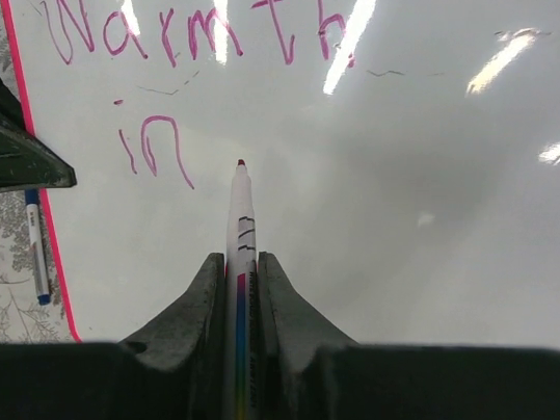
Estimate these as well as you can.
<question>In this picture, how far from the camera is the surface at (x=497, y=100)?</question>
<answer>19.6 centimetres</answer>
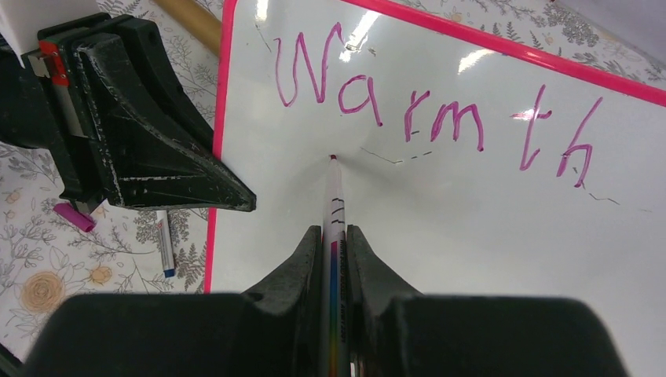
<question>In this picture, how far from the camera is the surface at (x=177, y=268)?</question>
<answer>34.8 centimetres</answer>
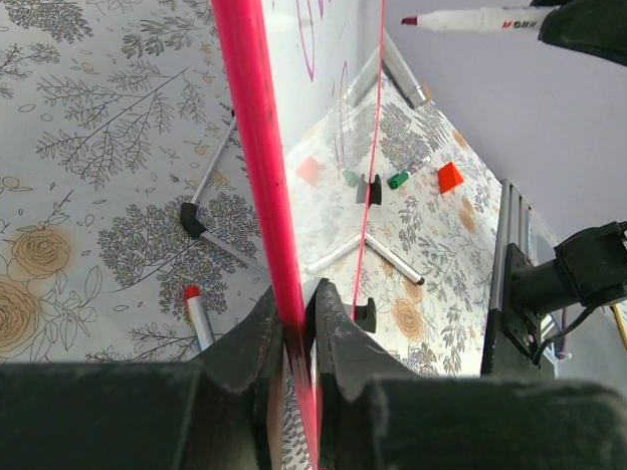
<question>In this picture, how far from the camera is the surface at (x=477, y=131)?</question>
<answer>81.5 centimetres</answer>
